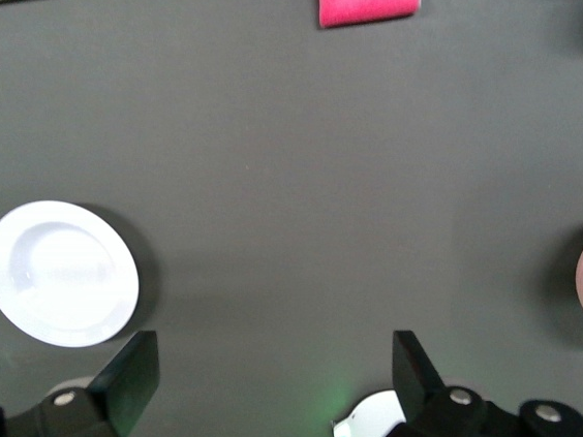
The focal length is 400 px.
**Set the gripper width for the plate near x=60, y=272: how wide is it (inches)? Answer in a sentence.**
For the plate near x=60, y=272, the width is 9 in.

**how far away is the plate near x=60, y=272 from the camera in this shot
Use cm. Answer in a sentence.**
From where the picture was taken, the plate near x=60, y=272 is about 59 cm away.

